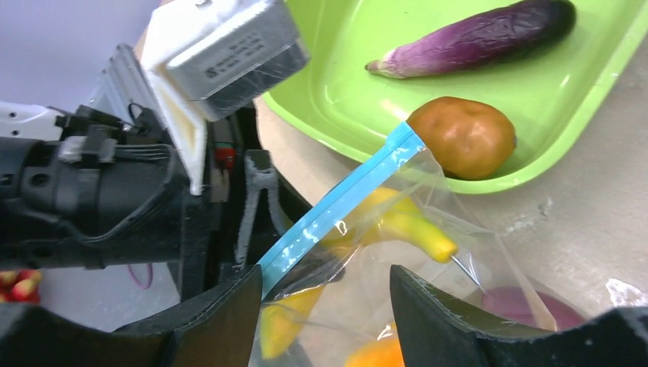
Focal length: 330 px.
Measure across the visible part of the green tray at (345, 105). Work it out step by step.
Real span ≈ 25.2 cm
Edge pixels: (264, 97), (604, 97)
Span in pixels = 604 − 264 = 340 px
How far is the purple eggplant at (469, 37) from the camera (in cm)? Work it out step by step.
Real span ≈ 4.0 cm
Edge pixels: (464, 19), (479, 67)
Span in pixels = √((479 − 464)² + (67 − 19)²) = 50 px
Distance = focal length × real span / span in pixels = 330 × 4.0 / 50 = 26.4 cm
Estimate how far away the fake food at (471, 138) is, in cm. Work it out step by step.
Real span ≈ 6.8 cm
Edge pixels: (440, 97), (495, 170)
Span in pixels = √((495 − 440)² + (170 − 97)²) = 91 px
Distance = focal length × real span / span in pixels = 330 × 6.8 / 91 = 24.7 cm
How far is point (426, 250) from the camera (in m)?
0.17
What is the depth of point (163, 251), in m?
0.15
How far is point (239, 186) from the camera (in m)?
0.14
